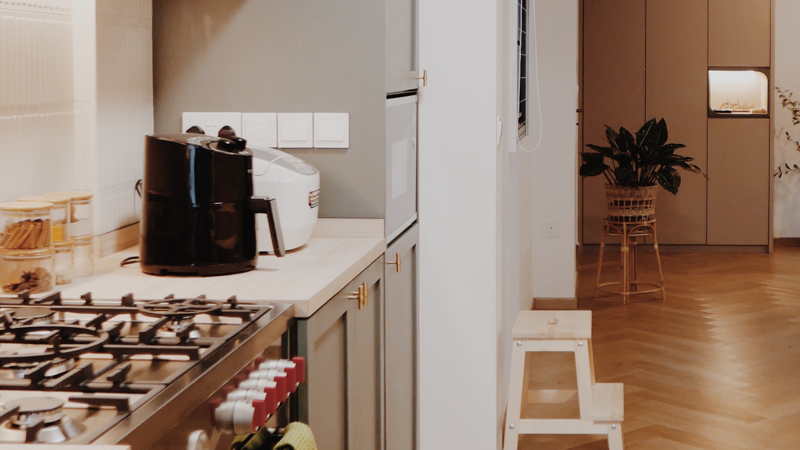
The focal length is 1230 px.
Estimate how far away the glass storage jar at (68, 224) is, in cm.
266.5
